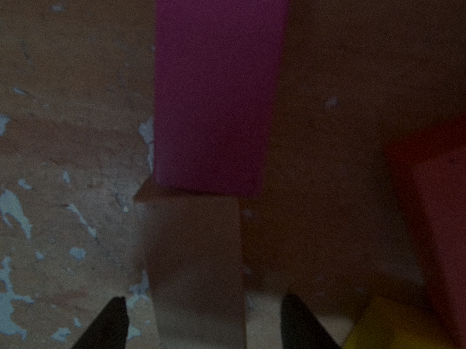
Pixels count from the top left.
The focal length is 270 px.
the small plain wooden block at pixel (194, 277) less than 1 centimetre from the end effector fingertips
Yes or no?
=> No.
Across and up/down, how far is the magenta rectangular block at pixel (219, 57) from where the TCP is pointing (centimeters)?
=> 0.3 centimetres to the right and 8.0 centimetres up.
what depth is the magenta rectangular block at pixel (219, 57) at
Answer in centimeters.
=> 6.0 centimetres.
